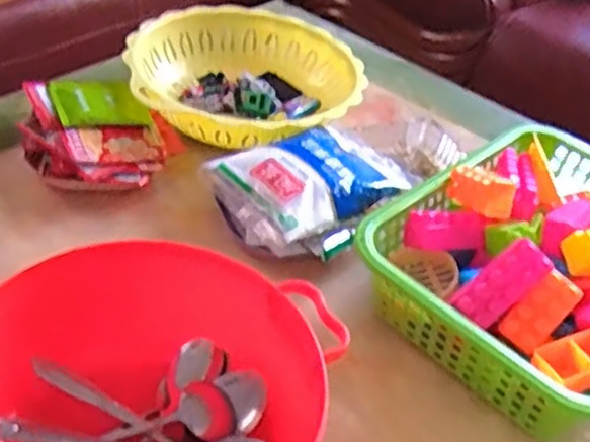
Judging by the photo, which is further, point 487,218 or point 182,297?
point 487,218

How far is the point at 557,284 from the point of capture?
21.45 inches

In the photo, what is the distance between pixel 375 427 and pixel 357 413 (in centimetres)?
1.6

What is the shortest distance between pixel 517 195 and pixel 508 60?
0.80m

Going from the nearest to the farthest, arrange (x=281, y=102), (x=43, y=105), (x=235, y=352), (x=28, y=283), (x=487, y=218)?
(x=28, y=283) → (x=235, y=352) → (x=487, y=218) → (x=43, y=105) → (x=281, y=102)

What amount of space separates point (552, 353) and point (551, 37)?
90.8cm

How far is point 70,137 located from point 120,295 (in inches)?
8.32

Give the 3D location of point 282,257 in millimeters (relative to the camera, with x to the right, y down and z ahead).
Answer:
(-10, 30, 619)

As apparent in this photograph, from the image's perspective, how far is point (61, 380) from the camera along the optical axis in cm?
49.5

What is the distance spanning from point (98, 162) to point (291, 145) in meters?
0.18

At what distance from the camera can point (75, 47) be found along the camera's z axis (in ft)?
4.08

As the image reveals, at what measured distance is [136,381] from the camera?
53.7cm

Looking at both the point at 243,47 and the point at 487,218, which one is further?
the point at 243,47

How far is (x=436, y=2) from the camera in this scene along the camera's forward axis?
1536 mm

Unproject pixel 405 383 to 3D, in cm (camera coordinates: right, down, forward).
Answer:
(8.3, 12.3, 57.3)

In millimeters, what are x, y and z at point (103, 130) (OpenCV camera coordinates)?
(-177, -83, 679)

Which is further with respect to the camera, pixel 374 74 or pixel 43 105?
pixel 374 74

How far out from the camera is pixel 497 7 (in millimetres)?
1369

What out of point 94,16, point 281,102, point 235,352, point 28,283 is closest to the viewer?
point 28,283

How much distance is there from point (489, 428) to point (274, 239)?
216 mm

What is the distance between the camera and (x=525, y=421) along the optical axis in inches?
21.02

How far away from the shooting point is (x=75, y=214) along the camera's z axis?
2.127 ft

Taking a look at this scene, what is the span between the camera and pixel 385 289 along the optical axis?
0.57m
